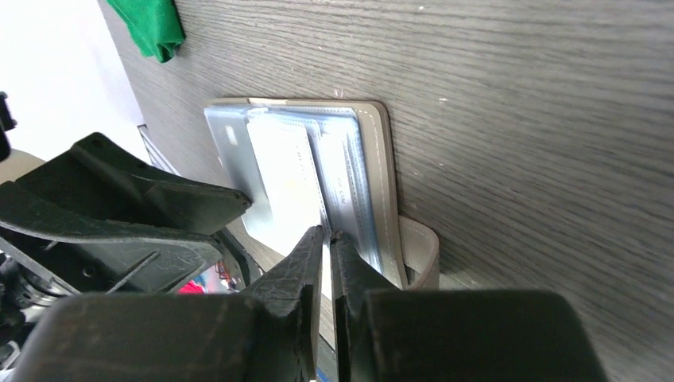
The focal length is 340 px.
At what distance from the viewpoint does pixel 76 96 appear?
53.3cm

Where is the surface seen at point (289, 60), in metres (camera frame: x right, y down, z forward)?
(-0.018, -0.056, 0.142)

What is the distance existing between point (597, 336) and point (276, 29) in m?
0.147

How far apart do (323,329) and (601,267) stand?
0.205m

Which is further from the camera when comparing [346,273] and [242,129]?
[242,129]

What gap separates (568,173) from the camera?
2.90 inches

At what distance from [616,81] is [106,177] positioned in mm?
259

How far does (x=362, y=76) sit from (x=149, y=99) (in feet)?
1.310

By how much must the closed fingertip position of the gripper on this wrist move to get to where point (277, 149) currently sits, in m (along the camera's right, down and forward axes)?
(-0.023, -0.040, 0.012)

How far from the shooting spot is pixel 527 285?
3.68 inches

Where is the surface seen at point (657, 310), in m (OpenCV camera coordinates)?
(0.067, 0.024, 0.071)

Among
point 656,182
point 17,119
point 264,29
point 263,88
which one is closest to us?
point 656,182

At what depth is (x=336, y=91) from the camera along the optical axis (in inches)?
4.94

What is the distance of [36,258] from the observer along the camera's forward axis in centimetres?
17.8

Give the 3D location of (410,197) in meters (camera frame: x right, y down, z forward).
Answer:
(0.026, 0.001, 0.117)

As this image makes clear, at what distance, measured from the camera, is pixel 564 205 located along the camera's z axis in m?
0.077

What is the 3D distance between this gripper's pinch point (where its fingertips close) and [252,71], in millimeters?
91

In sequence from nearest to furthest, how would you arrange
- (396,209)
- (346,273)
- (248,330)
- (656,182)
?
(248,330)
(656,182)
(346,273)
(396,209)

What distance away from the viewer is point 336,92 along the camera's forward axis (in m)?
0.126

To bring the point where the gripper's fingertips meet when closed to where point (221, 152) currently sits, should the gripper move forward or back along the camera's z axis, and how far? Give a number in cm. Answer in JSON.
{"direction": "forward", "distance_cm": 6.7}

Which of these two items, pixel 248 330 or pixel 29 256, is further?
pixel 29 256

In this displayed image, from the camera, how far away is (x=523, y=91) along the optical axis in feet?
0.244

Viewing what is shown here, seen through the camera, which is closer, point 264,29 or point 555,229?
point 555,229

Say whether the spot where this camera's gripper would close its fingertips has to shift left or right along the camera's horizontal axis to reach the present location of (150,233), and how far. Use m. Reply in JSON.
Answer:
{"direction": "left", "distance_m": 0.094}

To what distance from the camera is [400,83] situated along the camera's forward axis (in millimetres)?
101

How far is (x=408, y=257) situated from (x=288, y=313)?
0.081m
